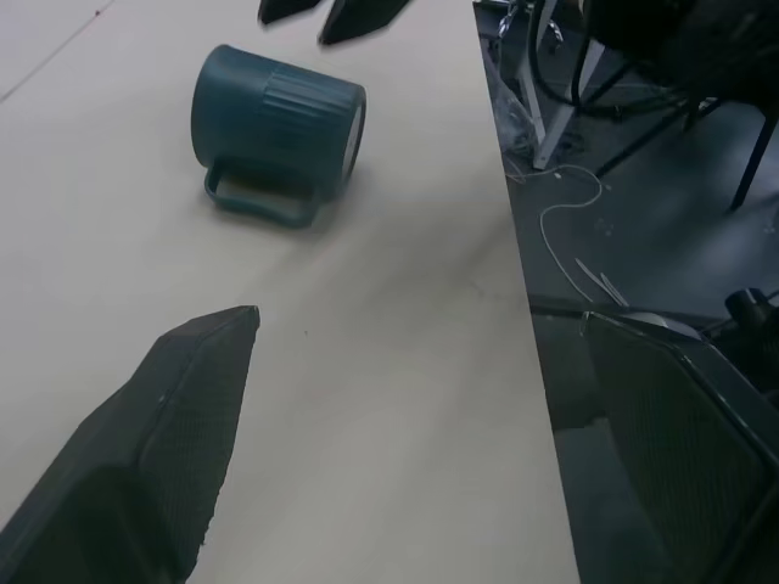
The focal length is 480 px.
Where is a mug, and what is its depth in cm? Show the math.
Location: (276, 117)
Edges: (248, 215), (292, 66)
Size in the image = √((292 − 248)² + (215 − 66)²) = 155 px
Real size ≈ 8.7 cm
Distance from the camera = focal length × real size / size in the image = 480 × 8.7 / 155 = 26.9 cm
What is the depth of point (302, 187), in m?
0.283
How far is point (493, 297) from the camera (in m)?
0.283
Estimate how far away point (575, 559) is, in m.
0.194
